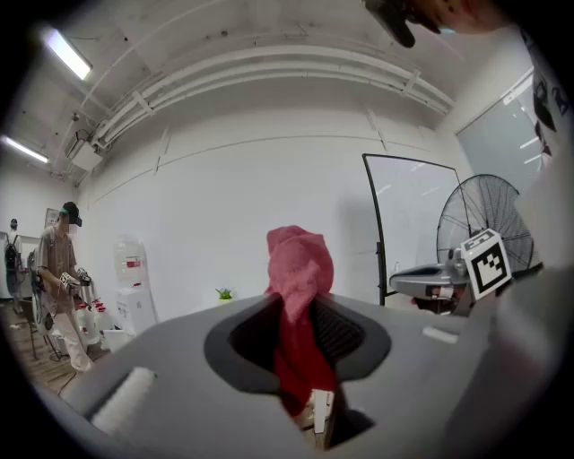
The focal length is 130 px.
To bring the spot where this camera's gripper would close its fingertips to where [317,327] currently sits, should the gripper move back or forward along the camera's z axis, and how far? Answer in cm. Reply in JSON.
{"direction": "back", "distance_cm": 1.9}

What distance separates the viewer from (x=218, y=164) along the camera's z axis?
1092 millimetres

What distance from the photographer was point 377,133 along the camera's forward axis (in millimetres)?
1158

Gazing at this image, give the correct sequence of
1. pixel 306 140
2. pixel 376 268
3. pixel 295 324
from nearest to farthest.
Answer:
pixel 295 324, pixel 376 268, pixel 306 140

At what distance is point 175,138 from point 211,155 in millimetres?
740

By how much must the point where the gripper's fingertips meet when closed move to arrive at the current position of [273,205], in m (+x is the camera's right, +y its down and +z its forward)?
(-0.120, -0.226, 0.921)

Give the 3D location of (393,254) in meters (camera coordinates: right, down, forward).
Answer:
(0.623, 0.156, 0.680)

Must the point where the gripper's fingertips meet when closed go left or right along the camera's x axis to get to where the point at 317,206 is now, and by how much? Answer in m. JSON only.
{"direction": "right", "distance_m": 0.213}

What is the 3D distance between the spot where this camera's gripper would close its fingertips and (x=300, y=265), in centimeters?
2.2

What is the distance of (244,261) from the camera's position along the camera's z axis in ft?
3.177

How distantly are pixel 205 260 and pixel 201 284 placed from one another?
20.7 cm

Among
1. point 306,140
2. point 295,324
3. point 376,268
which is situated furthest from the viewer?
point 306,140

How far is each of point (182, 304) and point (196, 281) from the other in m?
0.286

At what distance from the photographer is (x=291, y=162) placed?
3.560 feet

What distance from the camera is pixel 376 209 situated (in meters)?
0.724

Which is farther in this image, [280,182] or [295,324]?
[280,182]

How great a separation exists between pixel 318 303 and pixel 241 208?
1.037 m

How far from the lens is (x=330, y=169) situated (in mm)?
1077

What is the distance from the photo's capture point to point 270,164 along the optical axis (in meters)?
1.084

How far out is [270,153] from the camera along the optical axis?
1.100 metres

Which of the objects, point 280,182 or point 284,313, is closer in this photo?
point 284,313

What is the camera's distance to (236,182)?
1062mm

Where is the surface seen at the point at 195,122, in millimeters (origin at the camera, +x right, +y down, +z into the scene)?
(-1121, -1284, 1195)

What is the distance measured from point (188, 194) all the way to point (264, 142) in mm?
840

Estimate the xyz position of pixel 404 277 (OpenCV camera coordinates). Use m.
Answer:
(0.188, 0.081, 0.173)

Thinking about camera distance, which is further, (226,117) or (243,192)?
(226,117)

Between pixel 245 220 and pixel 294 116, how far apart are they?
1.197 meters
